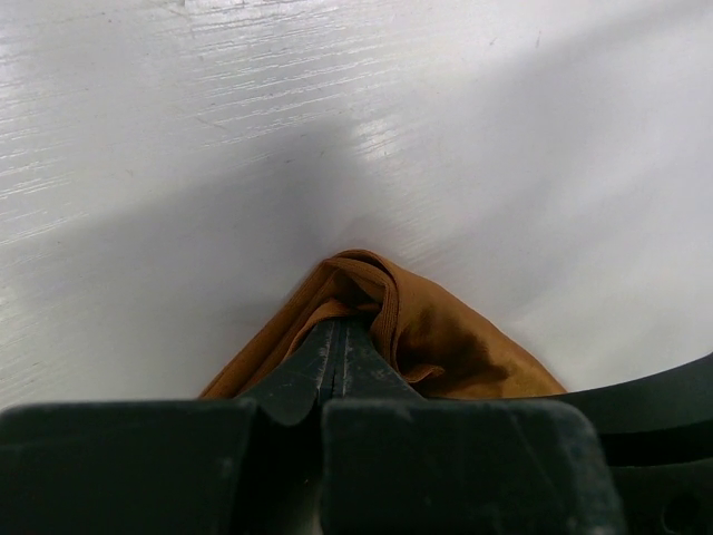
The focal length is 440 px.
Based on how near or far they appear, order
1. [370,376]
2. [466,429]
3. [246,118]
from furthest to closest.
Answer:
[246,118], [370,376], [466,429]

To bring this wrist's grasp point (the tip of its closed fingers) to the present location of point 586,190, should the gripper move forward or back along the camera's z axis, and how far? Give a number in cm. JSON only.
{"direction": "forward", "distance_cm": 4.4}

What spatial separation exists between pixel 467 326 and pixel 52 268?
0.433ft

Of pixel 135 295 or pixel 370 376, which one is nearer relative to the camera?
pixel 370 376

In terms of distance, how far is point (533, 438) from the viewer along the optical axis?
3.2 centimetres

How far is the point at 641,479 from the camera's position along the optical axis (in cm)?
8.3

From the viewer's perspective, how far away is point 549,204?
0.186 m

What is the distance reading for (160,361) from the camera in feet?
0.425

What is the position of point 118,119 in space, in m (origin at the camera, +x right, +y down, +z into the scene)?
(-0.055, -0.035, 0.099)

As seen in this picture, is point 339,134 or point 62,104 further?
point 339,134

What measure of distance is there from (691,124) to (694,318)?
0.177 meters

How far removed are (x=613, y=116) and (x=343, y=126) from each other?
127 millimetres

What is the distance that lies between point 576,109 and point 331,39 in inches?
4.24

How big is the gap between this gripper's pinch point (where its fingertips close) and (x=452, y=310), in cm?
4.1

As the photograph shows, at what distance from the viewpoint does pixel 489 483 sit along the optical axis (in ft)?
0.099

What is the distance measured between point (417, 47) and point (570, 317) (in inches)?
6.69

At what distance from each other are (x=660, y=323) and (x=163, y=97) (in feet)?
1.073

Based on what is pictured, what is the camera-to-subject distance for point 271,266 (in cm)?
13.4

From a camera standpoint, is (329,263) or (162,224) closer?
(162,224)

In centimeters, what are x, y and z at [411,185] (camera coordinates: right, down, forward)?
(1.7, -3.0, 14.7)

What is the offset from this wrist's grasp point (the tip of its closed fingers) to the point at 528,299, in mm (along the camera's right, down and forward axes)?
(87, -4, 58)

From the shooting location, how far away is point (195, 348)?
0.133 metres

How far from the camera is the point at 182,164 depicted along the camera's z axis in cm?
11.0

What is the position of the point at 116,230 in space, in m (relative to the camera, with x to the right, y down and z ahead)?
(-0.061, -0.011, 0.109)

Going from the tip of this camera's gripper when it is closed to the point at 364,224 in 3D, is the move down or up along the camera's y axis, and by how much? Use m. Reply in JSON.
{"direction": "up", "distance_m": 0.032}

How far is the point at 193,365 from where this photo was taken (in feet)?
0.444

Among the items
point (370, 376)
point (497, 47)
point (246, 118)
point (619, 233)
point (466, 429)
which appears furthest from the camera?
point (619, 233)
